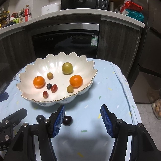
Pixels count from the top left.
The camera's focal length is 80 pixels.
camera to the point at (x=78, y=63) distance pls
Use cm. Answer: 32.9 cm
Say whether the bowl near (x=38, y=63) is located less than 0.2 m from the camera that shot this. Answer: No
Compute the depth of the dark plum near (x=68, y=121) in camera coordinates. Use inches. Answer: 6.2 in
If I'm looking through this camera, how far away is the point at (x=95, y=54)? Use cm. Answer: 57.1 cm
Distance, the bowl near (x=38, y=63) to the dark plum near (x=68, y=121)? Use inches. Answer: 11.2 in
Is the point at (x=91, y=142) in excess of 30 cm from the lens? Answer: No
